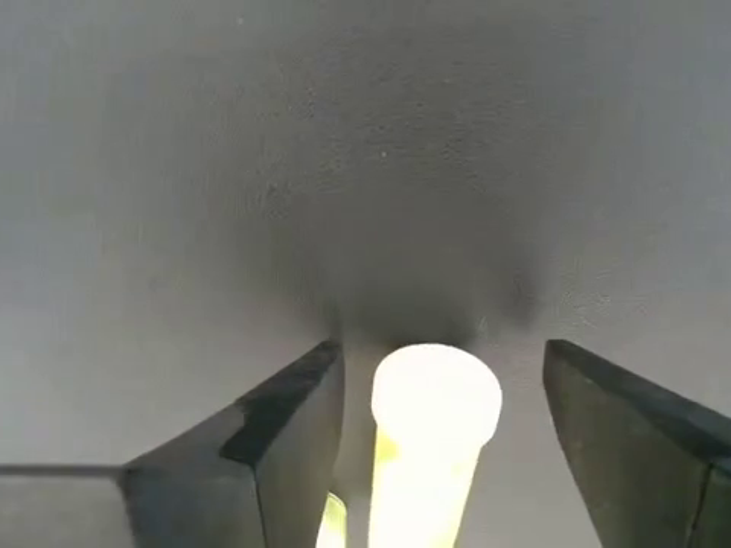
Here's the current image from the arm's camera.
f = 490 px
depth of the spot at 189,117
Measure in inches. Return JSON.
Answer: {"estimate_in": 3.5}
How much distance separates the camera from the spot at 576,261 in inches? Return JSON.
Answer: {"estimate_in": 4.2}
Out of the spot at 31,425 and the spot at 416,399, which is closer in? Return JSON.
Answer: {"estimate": "spot at 416,399"}
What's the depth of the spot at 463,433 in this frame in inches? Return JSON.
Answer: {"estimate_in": 3.5}
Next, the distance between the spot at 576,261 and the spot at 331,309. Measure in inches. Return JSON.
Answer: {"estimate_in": 2.2}
